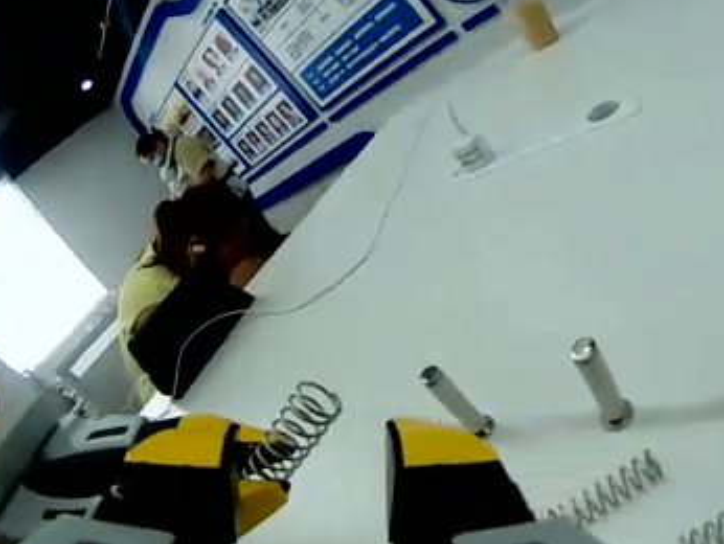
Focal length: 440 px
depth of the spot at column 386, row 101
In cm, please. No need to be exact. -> 264 cm.
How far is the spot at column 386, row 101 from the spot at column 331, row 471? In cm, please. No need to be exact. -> 265 cm.
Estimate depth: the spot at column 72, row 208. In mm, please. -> 3904 mm.
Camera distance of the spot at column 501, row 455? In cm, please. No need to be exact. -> 22 cm.
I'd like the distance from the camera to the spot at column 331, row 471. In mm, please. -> 293 mm.
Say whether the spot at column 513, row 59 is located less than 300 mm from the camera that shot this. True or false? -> False.
